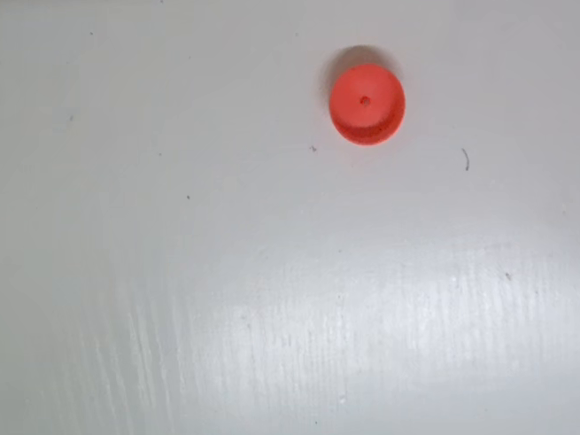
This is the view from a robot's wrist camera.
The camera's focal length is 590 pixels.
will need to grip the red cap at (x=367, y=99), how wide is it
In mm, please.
about 26 mm

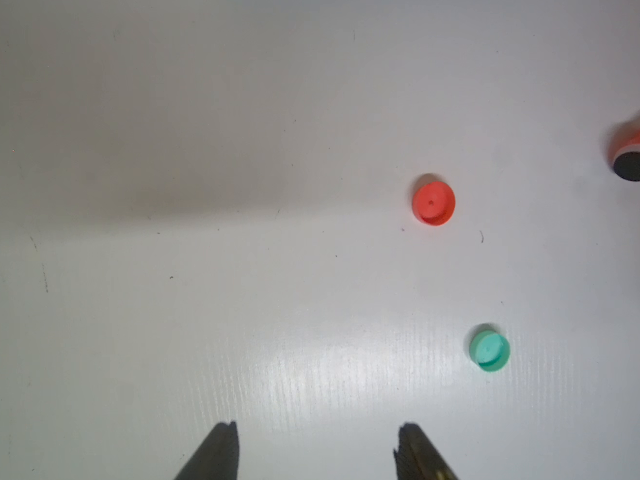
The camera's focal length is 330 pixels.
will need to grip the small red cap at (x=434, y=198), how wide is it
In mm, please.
about 28 mm

